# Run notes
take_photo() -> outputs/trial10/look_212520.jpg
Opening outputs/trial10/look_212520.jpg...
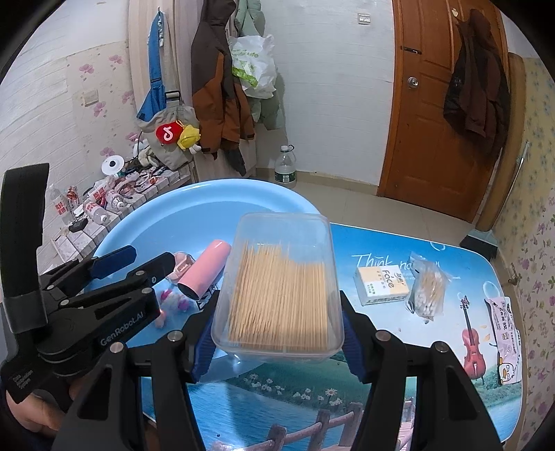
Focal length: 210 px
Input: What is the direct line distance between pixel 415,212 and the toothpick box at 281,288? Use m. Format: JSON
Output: {"answer_m": 1.58}
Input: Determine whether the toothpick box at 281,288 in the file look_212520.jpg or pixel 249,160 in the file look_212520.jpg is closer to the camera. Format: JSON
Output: {"answer": "toothpick box at 281,288 in the file look_212520.jpg"}
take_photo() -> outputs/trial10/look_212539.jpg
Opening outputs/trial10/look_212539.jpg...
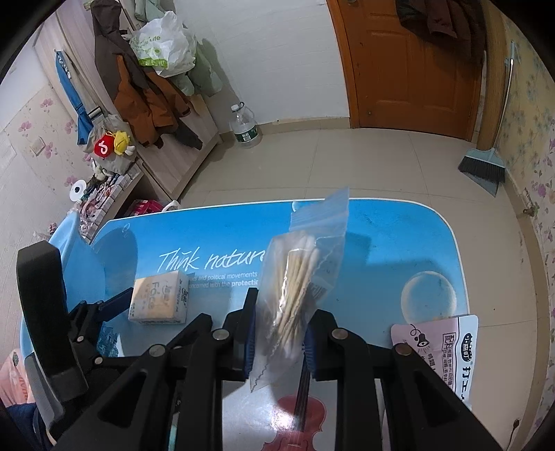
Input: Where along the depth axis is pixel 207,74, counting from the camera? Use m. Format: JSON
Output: {"answer_m": 0.88}
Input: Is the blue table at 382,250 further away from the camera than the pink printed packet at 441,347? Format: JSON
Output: {"answer": true}
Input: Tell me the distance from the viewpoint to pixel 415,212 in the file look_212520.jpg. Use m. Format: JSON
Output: {"answer_m": 1.32}
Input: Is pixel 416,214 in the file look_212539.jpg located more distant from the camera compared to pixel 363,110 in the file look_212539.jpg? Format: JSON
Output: {"answer": false}
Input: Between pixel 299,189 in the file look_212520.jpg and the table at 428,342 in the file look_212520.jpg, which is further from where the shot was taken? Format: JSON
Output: {"answer": "pixel 299,189 in the file look_212520.jpg"}
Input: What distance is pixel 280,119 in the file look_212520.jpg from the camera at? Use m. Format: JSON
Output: {"answer_m": 1.22}
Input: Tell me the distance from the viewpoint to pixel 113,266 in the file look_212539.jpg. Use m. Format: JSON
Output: {"answer_m": 0.25}
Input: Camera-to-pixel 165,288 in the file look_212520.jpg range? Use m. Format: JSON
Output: {"answer_m": 0.25}
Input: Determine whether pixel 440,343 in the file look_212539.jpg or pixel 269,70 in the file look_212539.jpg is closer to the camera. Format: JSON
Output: {"answer": "pixel 440,343 in the file look_212539.jpg"}
